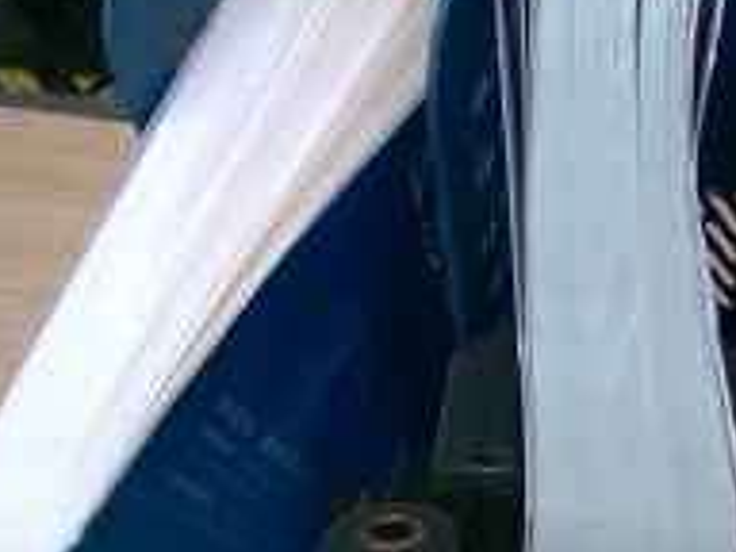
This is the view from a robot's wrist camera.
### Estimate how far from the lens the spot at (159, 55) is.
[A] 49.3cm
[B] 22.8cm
B

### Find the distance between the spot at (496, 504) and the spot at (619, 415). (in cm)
1.5cm.

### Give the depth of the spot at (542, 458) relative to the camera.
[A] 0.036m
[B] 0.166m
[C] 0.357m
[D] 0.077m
D

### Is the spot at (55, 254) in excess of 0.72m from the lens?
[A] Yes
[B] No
B

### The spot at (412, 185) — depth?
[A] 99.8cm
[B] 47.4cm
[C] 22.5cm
C

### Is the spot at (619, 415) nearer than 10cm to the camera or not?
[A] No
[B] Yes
B

